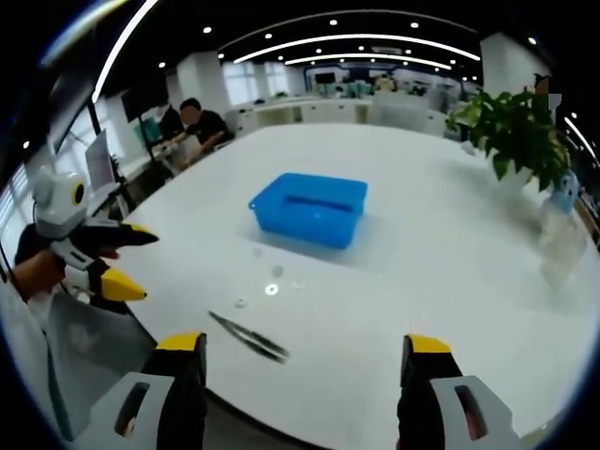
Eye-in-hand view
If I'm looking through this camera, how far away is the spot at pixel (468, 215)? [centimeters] 30.6 centimeters
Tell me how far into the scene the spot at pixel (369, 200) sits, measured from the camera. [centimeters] 37.4 centimeters
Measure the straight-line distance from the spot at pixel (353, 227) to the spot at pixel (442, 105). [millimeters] 3055 millimeters
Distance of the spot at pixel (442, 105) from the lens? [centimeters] 179.2 centimeters
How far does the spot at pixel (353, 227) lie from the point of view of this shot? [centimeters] 26.0 centimeters
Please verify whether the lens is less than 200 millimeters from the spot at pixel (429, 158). No
